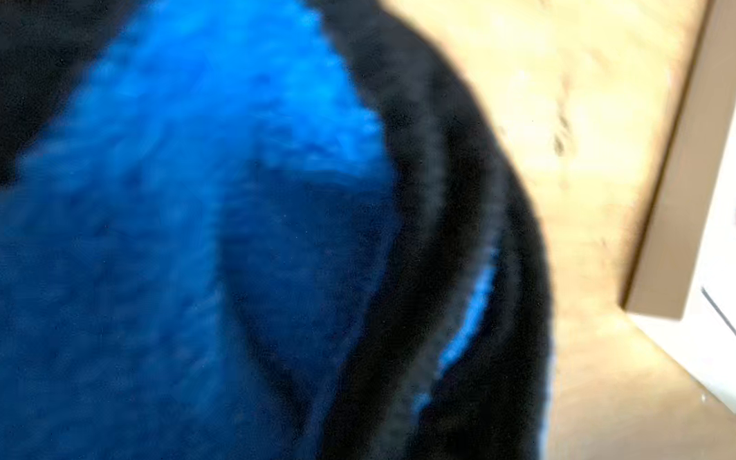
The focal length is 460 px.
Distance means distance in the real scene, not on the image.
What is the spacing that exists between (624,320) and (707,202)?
0.174 feet

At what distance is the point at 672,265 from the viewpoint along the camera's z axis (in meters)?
0.17

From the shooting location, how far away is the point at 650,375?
0.638 feet

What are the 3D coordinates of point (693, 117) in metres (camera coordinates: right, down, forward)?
(0.137, -0.044, 0.190)

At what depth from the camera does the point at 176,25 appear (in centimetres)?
6.3

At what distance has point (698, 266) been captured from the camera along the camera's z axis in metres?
0.17

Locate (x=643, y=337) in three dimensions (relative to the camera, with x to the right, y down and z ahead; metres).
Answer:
(0.116, 0.042, 0.189)

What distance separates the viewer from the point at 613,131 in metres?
0.16

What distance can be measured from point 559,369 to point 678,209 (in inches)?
3.26

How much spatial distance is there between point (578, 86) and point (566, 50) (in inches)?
0.49

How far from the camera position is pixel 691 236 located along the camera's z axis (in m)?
0.17

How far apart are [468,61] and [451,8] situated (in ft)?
0.04

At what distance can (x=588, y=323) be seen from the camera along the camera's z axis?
0.16 metres

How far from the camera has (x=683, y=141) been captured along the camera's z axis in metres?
0.19

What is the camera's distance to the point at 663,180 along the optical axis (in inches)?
7.37

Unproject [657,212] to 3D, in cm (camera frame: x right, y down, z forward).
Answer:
(11.8, -0.7, 18.5)
